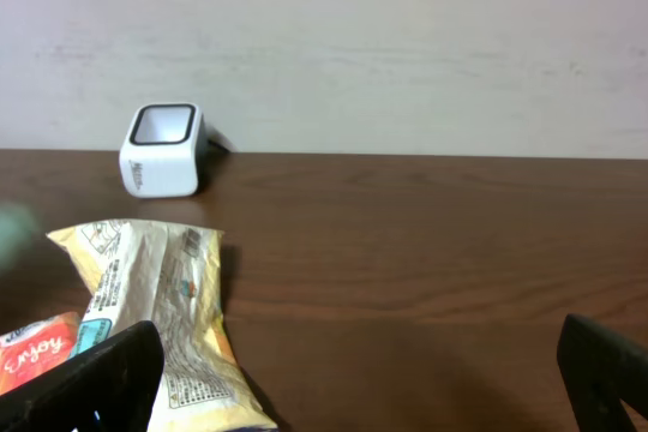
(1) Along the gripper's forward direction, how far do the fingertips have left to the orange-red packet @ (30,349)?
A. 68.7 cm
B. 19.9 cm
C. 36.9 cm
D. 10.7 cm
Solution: D
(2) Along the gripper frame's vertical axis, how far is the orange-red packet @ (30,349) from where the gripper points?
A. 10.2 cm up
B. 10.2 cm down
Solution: B
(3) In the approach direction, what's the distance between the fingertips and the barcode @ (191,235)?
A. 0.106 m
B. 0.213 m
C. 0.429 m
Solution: B
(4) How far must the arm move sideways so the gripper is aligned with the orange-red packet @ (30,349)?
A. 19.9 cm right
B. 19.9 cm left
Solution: B
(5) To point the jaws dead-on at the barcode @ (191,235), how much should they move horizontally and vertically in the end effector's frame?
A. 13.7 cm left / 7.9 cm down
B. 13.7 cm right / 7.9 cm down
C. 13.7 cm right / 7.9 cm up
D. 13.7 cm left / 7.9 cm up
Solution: A
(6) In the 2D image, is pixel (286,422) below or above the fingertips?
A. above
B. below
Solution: B
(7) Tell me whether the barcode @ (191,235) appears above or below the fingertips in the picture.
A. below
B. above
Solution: B
